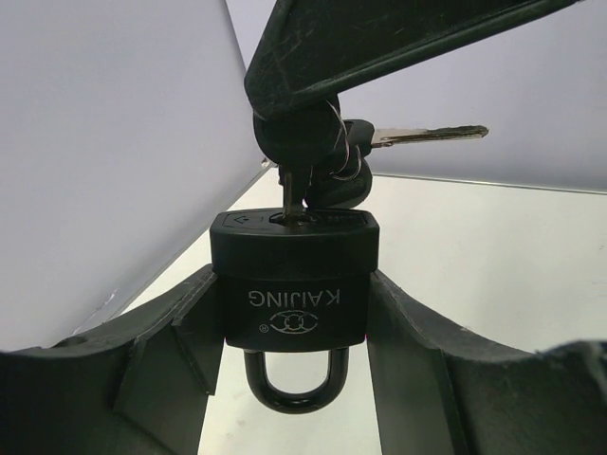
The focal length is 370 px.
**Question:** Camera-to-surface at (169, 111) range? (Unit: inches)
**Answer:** 23.6

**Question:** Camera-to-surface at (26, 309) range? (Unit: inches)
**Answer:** 17.7

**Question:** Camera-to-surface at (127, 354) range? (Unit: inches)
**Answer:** 2.6

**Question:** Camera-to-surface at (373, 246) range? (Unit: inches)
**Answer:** 4.9

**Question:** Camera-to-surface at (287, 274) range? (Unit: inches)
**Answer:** 4.7

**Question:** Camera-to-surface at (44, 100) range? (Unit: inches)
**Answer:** 17.1

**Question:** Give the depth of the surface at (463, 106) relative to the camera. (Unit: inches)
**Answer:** 23.9

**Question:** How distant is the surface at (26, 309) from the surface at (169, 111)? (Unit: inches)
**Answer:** 13.7

